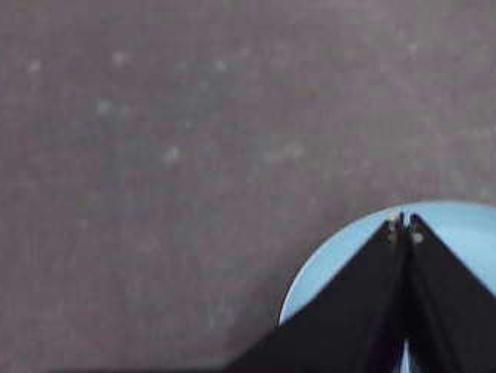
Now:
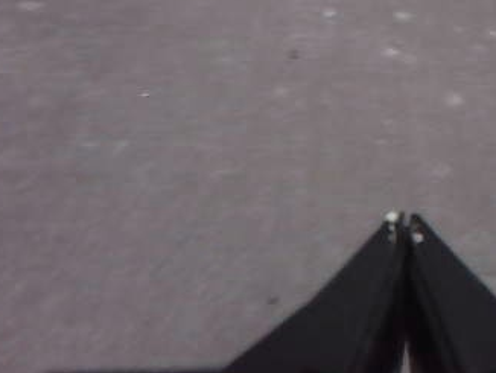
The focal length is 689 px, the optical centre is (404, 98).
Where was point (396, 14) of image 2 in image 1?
[113, 57]
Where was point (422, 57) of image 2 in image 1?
[139, 107]
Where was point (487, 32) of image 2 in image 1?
[213, 65]
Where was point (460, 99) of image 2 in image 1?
[177, 153]
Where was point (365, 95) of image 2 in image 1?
[71, 166]
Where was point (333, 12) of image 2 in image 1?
[39, 66]
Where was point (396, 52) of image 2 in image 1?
[110, 106]
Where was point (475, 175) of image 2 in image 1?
[185, 242]
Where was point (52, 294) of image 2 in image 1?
out of view
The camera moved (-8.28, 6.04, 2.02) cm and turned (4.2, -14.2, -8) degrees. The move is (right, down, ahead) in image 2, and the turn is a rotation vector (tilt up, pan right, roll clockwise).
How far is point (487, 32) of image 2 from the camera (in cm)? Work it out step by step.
Same point in image 1: (213, 65)
Lens distortion: small
Corrected for the turn = (213, 65) rotated by (-4.2, 14.2, 8) degrees = (391, 102)
Disparity in x = 391 - 487 = -96 px
Pixels from centre = 391 - 404 = -13 px
Depth = (focal length · move right - pixels from centre · move ahead) / disparity = (689 · (-8.28) - (-13) · 2.02) / (-96) = (-5704.92 - (-26.26)) / (-96) = -5678.66 / (-96) = 59.2 cm
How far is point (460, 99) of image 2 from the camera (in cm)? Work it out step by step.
Same point in image 1: (177, 153)
Lens distortion: small
Corrected for the turn = (177, 153) rotated by (-4.2, 14.2, 8) degrees = (345, 181)
Disparity in x = 345 - 460 = -115 px
Pixels from centre = 345 - 404 = -59 px
Depth = (focal length · move right - pixels from centre · move ahead) / disparity = (689 · (-8.28) - (-59) · 2.02) / (-115) = (-5704.92 - (-119.18)) / (-115) = -5585.74 / (-115) = 48.6 cm
